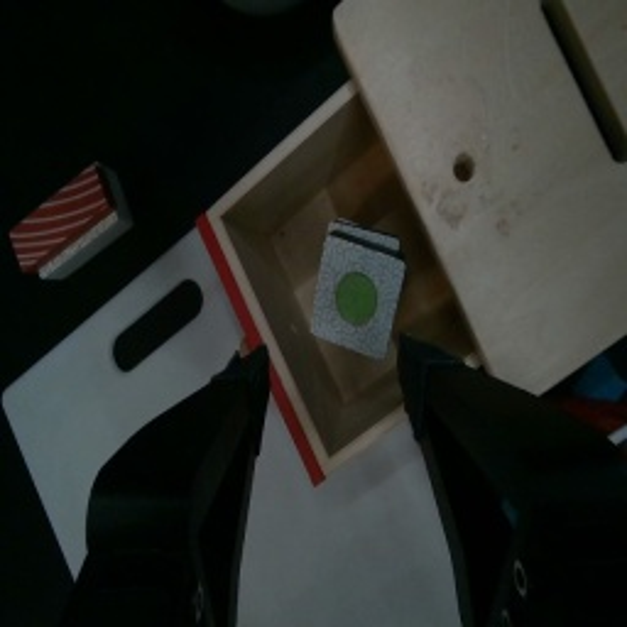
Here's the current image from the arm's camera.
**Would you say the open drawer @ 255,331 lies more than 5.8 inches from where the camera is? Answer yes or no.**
yes

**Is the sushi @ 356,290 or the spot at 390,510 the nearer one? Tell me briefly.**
The sushi @ 356,290 is in front.

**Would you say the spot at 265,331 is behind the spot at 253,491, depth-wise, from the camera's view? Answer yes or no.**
no

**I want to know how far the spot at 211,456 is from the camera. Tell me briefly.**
Depth: 3 inches.

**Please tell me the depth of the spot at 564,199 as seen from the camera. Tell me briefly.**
Looks like 6 inches.

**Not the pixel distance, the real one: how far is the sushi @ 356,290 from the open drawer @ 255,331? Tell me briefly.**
Roughly 2 inches in a straight line.

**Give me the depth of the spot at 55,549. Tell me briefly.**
12 inches.

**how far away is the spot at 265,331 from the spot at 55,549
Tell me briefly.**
That's roughly 10 inches.

